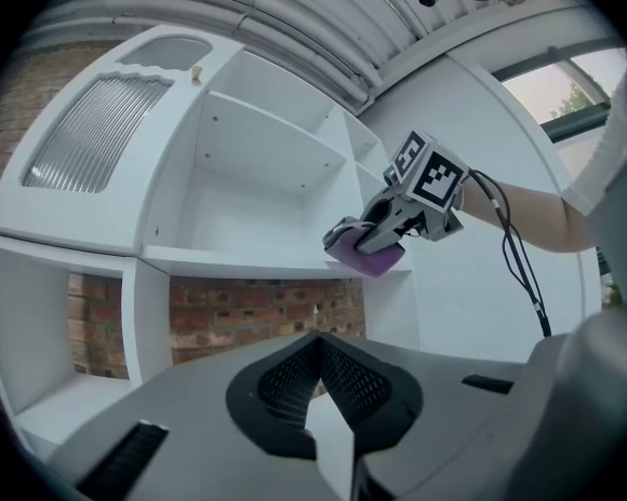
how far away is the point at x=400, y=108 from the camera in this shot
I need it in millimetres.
879
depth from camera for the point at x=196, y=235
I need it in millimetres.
376
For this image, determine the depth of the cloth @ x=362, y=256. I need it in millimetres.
262
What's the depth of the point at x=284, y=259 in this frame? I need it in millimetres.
249
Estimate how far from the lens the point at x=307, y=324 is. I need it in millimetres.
603
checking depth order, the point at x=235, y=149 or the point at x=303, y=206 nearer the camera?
point at x=235, y=149
